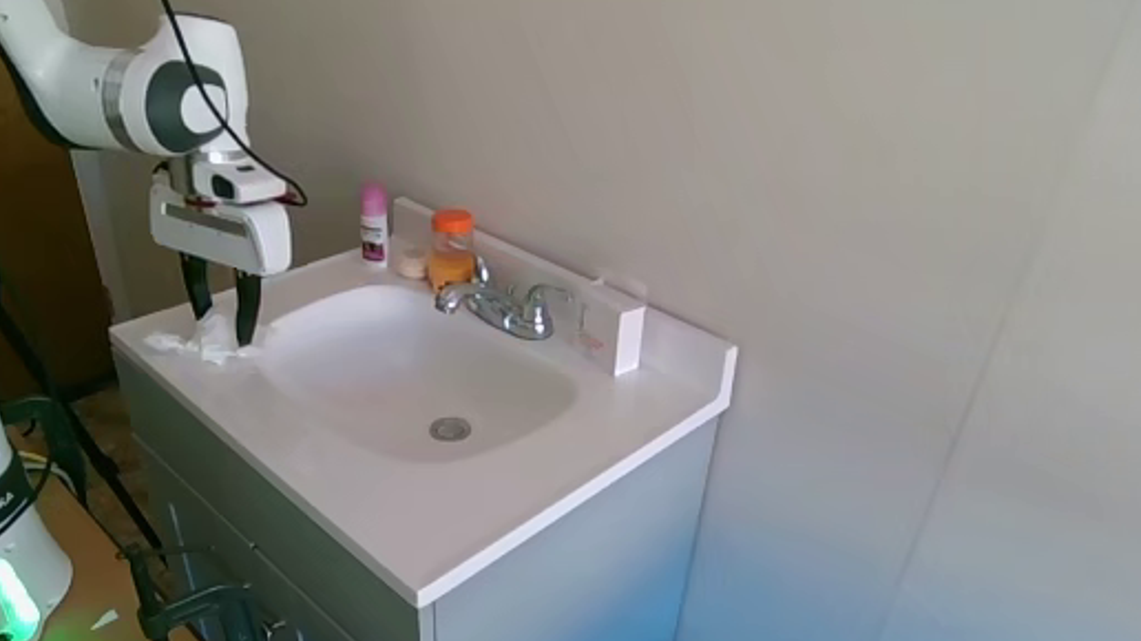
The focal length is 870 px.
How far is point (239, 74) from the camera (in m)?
0.91
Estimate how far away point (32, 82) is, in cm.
80.9
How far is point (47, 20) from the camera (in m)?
0.80
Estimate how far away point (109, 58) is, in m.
0.81
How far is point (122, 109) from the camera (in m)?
0.80
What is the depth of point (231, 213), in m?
0.92
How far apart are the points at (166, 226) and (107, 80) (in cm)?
22.5
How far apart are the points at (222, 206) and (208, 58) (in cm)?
14.6
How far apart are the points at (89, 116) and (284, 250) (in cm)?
22.2
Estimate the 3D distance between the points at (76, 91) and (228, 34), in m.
0.16
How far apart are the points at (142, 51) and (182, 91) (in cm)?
5.8
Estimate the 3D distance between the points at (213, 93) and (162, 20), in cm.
9.3
